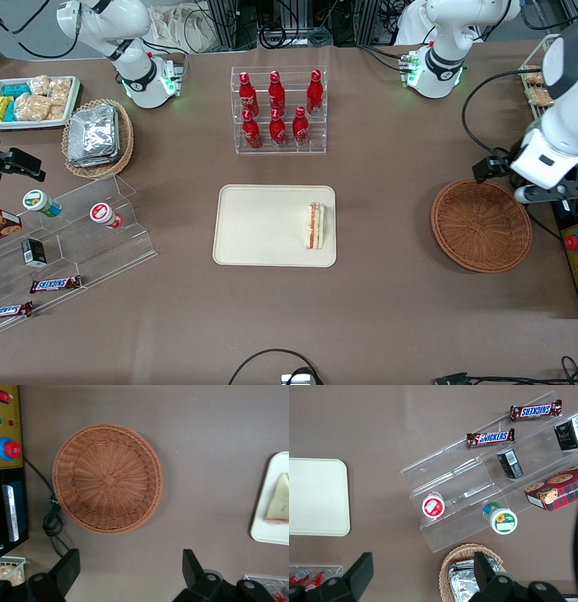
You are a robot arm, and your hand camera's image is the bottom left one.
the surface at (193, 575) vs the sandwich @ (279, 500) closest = The surface at (193, 575).
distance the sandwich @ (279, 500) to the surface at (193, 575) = 20.3 inches.
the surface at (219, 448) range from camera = 18.8 inches.
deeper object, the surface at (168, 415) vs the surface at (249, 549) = The surface at (249, 549).
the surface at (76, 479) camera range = 19.8 inches.
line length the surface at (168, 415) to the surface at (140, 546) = 15.5 inches.
